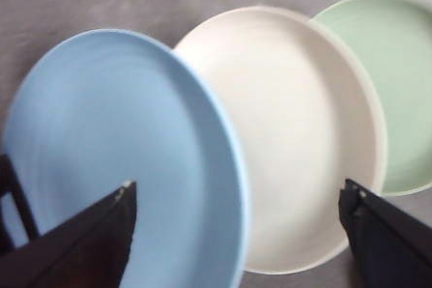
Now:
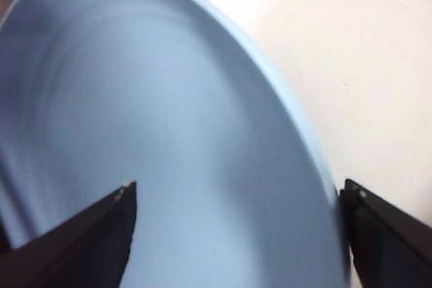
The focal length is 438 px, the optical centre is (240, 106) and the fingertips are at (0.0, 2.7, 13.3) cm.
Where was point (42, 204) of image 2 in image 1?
[41, 204]
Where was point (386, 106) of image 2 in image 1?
[285, 135]
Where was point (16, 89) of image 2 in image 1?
[36, 115]
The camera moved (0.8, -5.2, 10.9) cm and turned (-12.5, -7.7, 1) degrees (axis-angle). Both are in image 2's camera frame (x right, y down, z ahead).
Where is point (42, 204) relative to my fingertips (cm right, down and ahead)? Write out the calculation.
Match in image 1: (41, 204)
Lens distortion: small
Without the rotation = (41, 204) rotated by (12.5, 7.7, -1) degrees = (113, 107)
Parallax in y = 107 - 204 = -97 px
Pixels from centre = 107 - 106 = 1 px
Depth = (focal length * move down - pixels from centre * move ahead) / parallax = (438 * (-5.2) - 1 * 10.9) / (-97) = (-2277.6 - 10.9) / (-97) = -2288.5 / (-97) = 23.6 cm
Right of the camera = (x - centre x) * depth / focal length = (42 - 240) * 23.6 / 438 = -10.7 cm
Down from the camera = (y - centre y) * depth / focal length = (204 - 106) * 23.6 / 438 = 5.3 cm
Offset = (right, down, depth) - fingertips = (-10.7, 5.3, 23.6) - (0.0, 2.7, 13.3) = (-10.7, 2.6, 10.3) cm
Would closing now pinch that exact spot? no
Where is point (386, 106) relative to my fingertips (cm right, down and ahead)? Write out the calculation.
Match in image 1: (285, 135)
Lens distortion: small
Without the rotation = (285, 135) rotated by (12.5, 7.7, -1) degrees = (346, 37)
Parallax in y = 37 - 106 = -69 px
Pixels from centre = 37 - 106 = -69 px
Depth = (focal length * move down - pixels from centre * move ahead) / parallax = (438 * (-5.2) - (-69) * 10.9) / (-69) = (-2277.6 - (-752.1)) / (-69) = -1525.5 / (-69) = 22.1 cm
Right of the camera = (x - centre x) * depth / focal length = (386 - 240) * 22.1 / 438 = 7.4 cm
Down from the camera = (y - centre y) * depth / focal length = (106 - 106) * 22.1 / 438 = 0.0 cm
Offset = (right, down, depth) - fingertips = (7.4, 0.0, 22.1) - (0.0, 2.7, 13.3) = (7.4, -2.7, 8.8) cm
Would closing now pinch that exact spot? no
